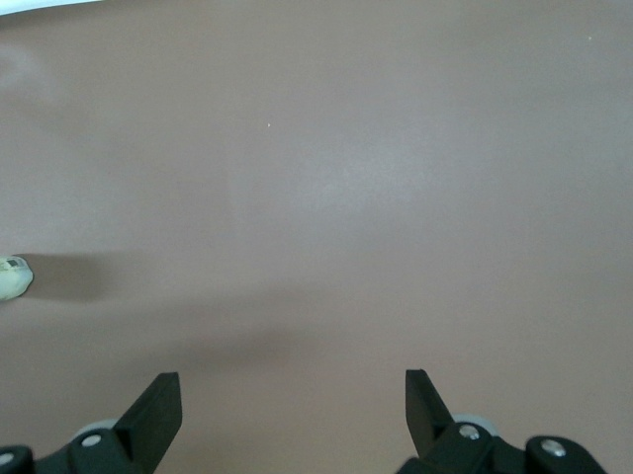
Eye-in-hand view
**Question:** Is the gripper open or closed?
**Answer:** Open

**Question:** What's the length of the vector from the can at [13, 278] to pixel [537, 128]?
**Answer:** Best guess: 89.7 cm.

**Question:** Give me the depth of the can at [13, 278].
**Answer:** Roughly 59.5 cm from the viewpoint.

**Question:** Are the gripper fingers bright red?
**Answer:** No, the gripper fingers are black.

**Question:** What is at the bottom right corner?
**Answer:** It is a black gripper finger with silver screws.

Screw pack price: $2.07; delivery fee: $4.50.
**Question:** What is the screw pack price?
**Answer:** $2.07

